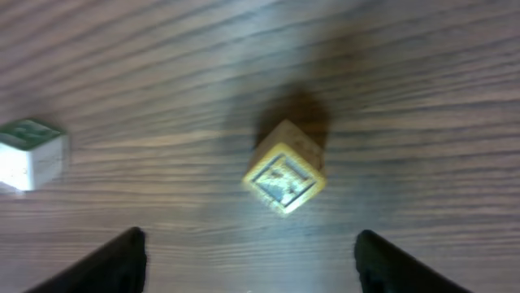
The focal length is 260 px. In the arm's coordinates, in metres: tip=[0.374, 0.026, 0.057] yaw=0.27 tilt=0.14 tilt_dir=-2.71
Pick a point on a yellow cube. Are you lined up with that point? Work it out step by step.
Yellow cube: pixel (284, 178)
Where the gripper would land: (268, 185)
Error right in the image: about 0.008 m
Error up in the image: about 0.005 m
Image right, in the arm's axes = (cos(yaw), sin(yaw)) = (cos(0.27), sin(0.27)) = (0.964, 0.267)
Image up, in the arm's axes = (-sin(yaw), cos(yaw)) = (-0.267, 0.964)
Move = error right * image right + error up * image up = 0.008 * (0.964, 0.267) + 0.005 * (-0.267, 0.964) = (0.006, 0.007) m
Goal = tip + move = (0.374, 0.026) + (0.006, 0.007) = (0.380, 0.033) m
Distance to move = sqrt(0.006^2 + 0.007^2) = 0.009 m
Lined up (within 0.02 m)? 0.009 < 0.02, so yes
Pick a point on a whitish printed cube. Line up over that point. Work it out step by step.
Whitish printed cube: pixel (33, 142)
Where the gripper would land: (268, 185)
Error right in the image: about -0.146 m
Error up in the image: about 0.005 m
Image right, in the arm's axes = (cos(yaw), sin(yaw)) = (cos(0.27), sin(0.27)) = (0.964, 0.267)
Image up, in the arm's axes = (-sin(yaw), cos(yaw)) = (-0.267, 0.964)
Move = error right * image right + error up * image up = -0.146 * (0.964, 0.267) + 0.005 * (-0.267, 0.964) = (-0.142, -0.034) m
Goal = tip + move = (0.374, 0.026) + (-0.142, -0.034) = (0.232, -0.008) m
Distance to move = sqrt((-0.142)^2 + (-0.034)^2) = 0.146 m
Lined up before the move (within 0.02 m)? 0.146 >= 0.02, so no
